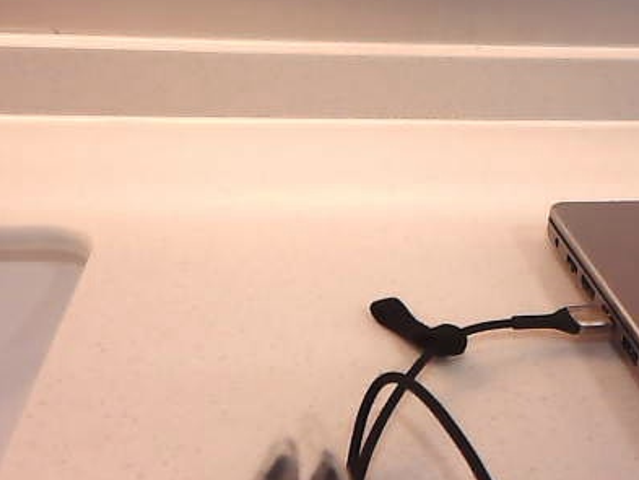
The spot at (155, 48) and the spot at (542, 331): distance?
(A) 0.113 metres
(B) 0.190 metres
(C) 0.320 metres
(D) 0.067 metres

C

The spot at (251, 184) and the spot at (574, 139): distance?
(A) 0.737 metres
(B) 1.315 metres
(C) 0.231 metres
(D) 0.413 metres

C

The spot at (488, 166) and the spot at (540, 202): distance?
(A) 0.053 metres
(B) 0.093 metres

A

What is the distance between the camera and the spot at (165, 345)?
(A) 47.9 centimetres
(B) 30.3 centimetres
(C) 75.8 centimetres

B

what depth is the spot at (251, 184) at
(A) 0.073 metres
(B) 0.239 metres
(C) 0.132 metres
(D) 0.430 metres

D

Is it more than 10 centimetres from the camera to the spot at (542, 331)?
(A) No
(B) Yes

B

